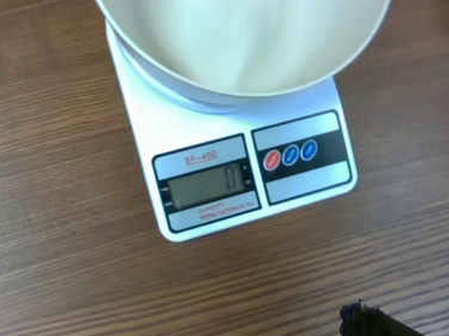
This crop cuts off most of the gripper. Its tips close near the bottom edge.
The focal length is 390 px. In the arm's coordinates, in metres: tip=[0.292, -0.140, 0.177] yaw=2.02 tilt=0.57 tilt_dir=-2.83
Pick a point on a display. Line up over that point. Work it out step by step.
Display: at (197, 187)
Spot straight below the gripper: (147, 261)
Offset right in the picture ≈ 0.033 m
Offset up in the picture ≈ 0.052 m
Picture right, in the arm's axes = (cos(yaw), sin(yaw)) = (cos(2.02), sin(2.02)) = (-0.434, 0.901)
Picture up, in the arm's axes = (-sin(yaw), cos(yaw)) = (-0.901, -0.434)
Move = offset right * picture right + offset up * picture up = 0.033 * (-0.434, 0.901) + 0.052 * (-0.901, -0.434) = (-0.061, 0.007) m
New position = tip + move = (0.292, -0.140) + (-0.061, 0.007) = (0.231, -0.133) m
Distance to move = sqrt((-0.061)^2 + 0.007^2) = 0.061 m
Lined up already (within 0.02 m)? 0.061 >= 0.02, so no
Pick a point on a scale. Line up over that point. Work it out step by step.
Scale: at (241, 162)
Spot straight below the gripper: (147, 261)
Offset right in the picture ≈ 0.065 m
Offset up in the picture ≈ 0.070 m
Picture right, in the arm's axes = (cos(yaw), sin(yaw)) = (cos(2.02), sin(2.02)) = (-0.434, 0.901)
Picture up, in the arm's axes = (-sin(yaw), cos(yaw)) = (-0.901, -0.434)
Move = offset right * picture right + offset up * picture up = 0.065 * (-0.434, 0.901) + 0.070 * (-0.901, -0.434) = (-0.091, 0.028) m
New position = tip + move = (0.292, -0.140) + (-0.091, 0.028) = (0.201, -0.112) m
Distance to move = sqrt((-0.091)^2 + 0.028^2) = 0.095 m
Lined up already (within 0.02 m)? 0.095 >= 0.02, so no
